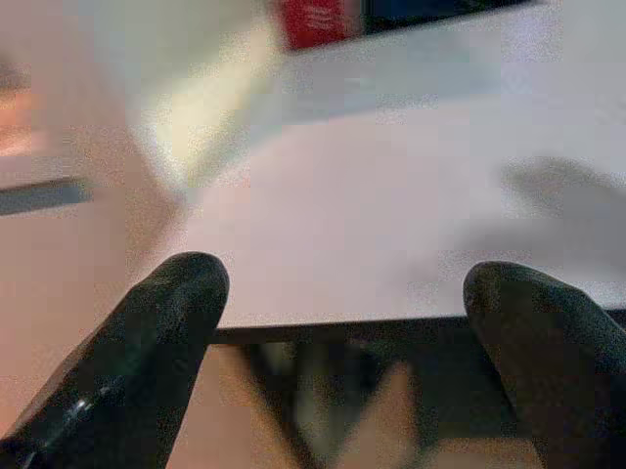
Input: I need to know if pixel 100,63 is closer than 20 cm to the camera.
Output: Nope
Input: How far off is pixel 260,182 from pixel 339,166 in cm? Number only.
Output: 7.8
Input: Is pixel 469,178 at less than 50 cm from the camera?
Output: Yep
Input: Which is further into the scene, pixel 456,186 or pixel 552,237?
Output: pixel 456,186
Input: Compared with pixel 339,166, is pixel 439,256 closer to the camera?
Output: Yep
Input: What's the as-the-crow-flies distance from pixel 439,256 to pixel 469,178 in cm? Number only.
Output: 9.1
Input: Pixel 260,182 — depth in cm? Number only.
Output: 38.4
